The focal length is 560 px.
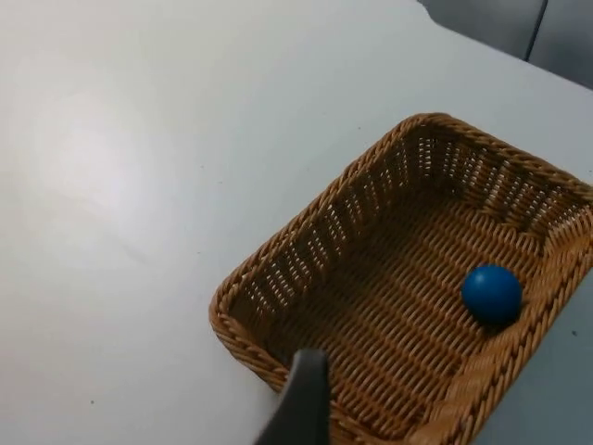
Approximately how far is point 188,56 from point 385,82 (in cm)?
23.5

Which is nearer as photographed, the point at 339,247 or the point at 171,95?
the point at 339,247

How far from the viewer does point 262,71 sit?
658mm

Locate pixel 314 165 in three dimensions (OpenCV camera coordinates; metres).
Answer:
(0.019, -0.074, 0.568)

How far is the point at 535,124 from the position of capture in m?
0.607

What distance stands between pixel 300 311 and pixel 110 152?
267 mm

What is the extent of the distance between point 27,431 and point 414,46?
0.575 meters

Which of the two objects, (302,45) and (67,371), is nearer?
(67,371)

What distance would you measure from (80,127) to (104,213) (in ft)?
0.417

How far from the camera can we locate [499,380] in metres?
0.362

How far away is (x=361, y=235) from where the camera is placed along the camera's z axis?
0.500 metres

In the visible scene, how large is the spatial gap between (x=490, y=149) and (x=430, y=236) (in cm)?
9.1

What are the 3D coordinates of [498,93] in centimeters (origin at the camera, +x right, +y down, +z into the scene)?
(22.7, -16.3, 63.9)

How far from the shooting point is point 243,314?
42.3cm

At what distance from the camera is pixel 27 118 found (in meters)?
0.604

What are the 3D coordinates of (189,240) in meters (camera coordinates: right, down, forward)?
(-0.096, 0.002, 0.508)

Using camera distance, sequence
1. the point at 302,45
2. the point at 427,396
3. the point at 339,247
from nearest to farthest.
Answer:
the point at 427,396 → the point at 339,247 → the point at 302,45

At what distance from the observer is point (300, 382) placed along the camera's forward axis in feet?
0.327

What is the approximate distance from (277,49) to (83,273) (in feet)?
1.192

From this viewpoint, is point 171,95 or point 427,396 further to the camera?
point 171,95

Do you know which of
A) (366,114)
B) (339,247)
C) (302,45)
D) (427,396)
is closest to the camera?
(427,396)

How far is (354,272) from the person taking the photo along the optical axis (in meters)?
0.483

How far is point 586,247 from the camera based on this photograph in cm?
42.5
